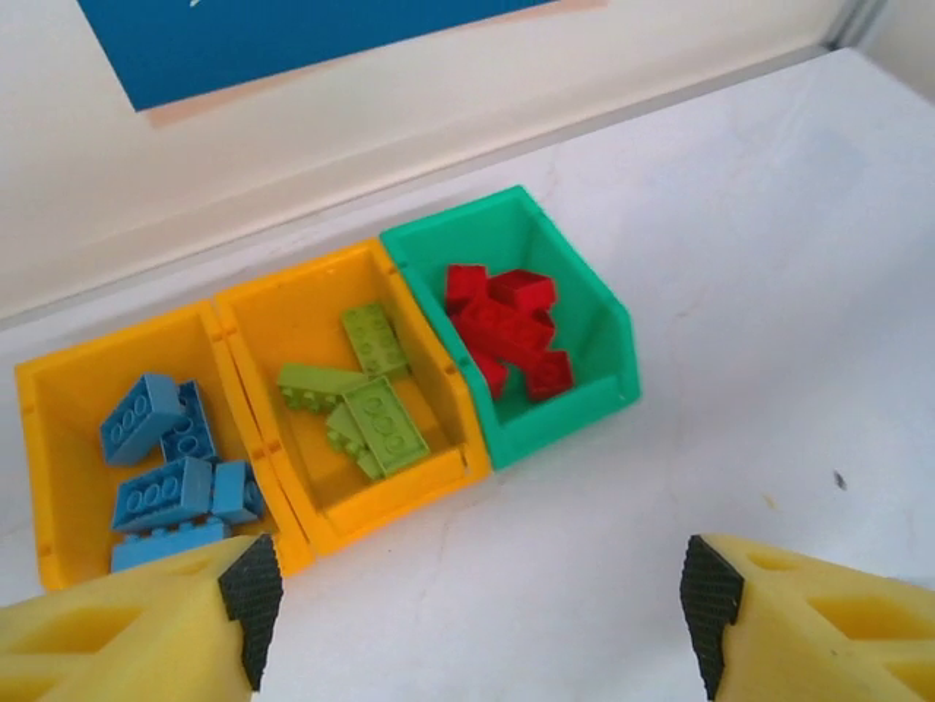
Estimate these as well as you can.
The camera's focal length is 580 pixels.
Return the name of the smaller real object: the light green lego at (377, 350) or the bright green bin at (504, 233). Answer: The light green lego.
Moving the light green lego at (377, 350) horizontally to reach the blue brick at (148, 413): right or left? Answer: Left.
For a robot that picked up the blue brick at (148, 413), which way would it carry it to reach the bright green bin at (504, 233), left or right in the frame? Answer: Right.
